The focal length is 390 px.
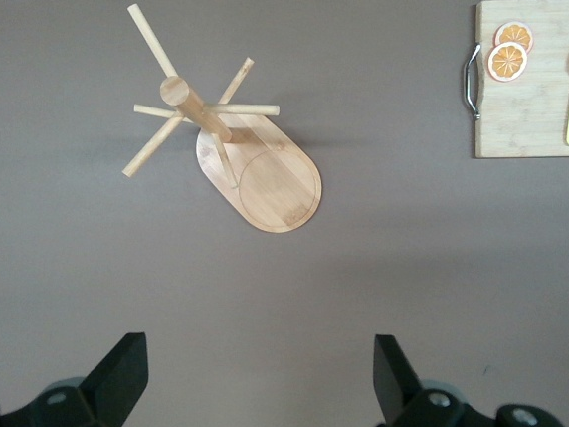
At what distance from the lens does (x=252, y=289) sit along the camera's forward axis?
623mm

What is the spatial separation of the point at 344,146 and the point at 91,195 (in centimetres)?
41.0

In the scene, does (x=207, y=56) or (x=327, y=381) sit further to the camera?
(x=327, y=381)

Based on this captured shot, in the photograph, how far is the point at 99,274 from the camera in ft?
2.029

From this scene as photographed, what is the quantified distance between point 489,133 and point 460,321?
0.306 meters

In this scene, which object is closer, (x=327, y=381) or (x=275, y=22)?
(x=275, y=22)

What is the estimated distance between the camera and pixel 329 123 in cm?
60.7

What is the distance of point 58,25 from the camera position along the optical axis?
1.937ft

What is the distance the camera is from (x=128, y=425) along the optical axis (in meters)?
0.637

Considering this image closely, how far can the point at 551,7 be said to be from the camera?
0.582 meters

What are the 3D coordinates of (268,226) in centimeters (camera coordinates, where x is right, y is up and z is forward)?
(-2.6, -2.0, 60.7)

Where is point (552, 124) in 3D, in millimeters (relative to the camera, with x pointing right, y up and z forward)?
(418, 138, 595)

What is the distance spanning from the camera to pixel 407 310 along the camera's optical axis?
0.629 m

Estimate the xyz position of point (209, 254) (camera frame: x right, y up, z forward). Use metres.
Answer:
(-0.120, -0.065, 0.619)

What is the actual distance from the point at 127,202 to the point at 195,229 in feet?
0.378

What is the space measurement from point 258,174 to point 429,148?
0.275 m

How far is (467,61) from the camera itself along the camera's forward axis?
23.62 inches

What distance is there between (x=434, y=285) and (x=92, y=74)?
0.639 metres

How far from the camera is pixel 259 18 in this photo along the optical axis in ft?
1.949

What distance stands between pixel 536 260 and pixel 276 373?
0.466 meters
